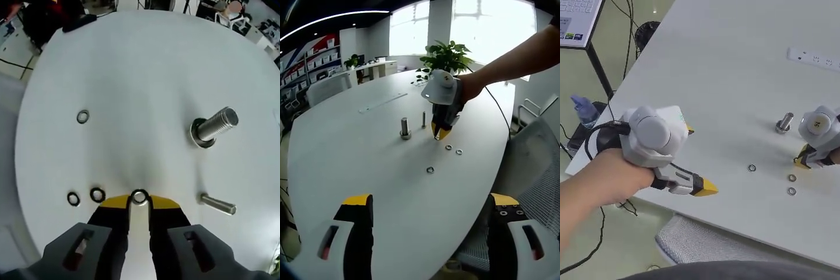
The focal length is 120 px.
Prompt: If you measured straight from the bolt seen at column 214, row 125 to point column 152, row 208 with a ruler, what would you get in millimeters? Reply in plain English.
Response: I get 86 millimeters.

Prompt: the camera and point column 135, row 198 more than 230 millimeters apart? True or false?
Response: false

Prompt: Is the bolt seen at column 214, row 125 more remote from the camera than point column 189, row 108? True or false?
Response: false

